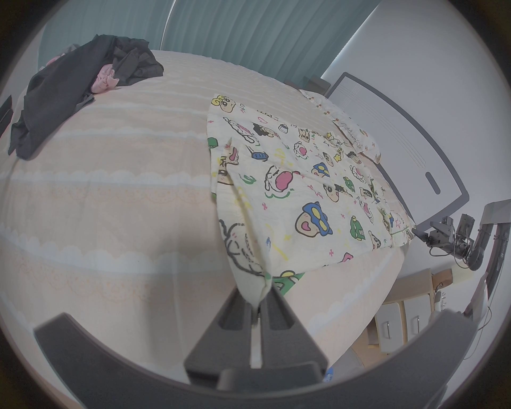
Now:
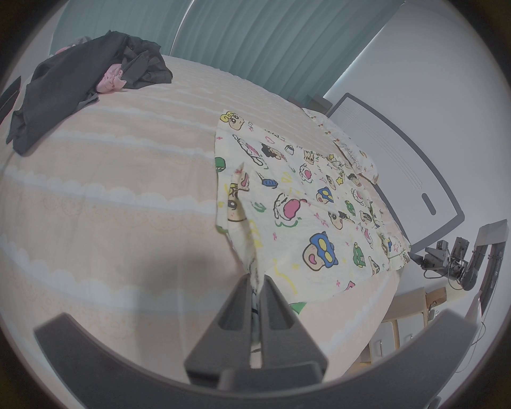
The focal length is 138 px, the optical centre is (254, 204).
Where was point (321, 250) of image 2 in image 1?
[314, 218]
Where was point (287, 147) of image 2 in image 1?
[280, 126]
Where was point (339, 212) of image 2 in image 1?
[335, 185]
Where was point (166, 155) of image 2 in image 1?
[161, 140]
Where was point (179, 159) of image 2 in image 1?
[173, 142]
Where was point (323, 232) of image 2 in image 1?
[316, 202]
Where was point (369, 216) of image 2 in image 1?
[369, 193]
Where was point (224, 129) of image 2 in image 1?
[215, 113]
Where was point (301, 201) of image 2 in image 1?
[294, 173]
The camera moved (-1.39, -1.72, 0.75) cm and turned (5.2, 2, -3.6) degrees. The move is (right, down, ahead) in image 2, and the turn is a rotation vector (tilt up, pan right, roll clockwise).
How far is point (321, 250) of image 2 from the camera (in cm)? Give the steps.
Match in image 1: (314, 218)
Lens distortion: too large to triangulate
Estimated depth ≈ 13.1 cm
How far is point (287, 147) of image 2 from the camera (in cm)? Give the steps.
Match in image 1: (280, 126)
Lens distortion: too large to triangulate
Estimated depth ≈ 28.8 cm
